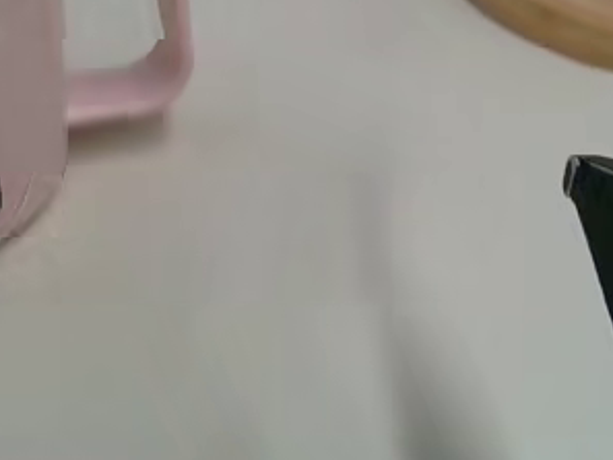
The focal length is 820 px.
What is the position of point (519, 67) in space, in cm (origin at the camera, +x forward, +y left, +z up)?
(24.7, -6.4, 5.0)

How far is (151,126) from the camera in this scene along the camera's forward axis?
0.202 metres

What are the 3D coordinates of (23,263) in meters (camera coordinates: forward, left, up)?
(0.166, 0.058, -0.007)

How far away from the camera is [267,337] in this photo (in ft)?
0.526

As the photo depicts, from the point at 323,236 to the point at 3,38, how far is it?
0.264ft

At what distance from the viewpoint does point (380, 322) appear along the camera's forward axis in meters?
0.166

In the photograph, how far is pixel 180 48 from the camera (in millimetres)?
188

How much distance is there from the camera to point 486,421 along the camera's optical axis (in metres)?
0.152

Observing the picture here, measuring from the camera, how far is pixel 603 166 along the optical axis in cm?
10.0

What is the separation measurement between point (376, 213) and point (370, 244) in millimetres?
10

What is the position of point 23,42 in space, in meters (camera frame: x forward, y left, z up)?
(0.140, 0.050, 0.034)

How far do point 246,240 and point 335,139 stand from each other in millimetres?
44

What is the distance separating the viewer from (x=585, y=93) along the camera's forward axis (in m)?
0.240

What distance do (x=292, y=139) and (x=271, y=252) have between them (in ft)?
0.131

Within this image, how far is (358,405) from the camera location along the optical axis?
15.2cm

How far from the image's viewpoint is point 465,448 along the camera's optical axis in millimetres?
147

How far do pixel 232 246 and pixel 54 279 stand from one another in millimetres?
38
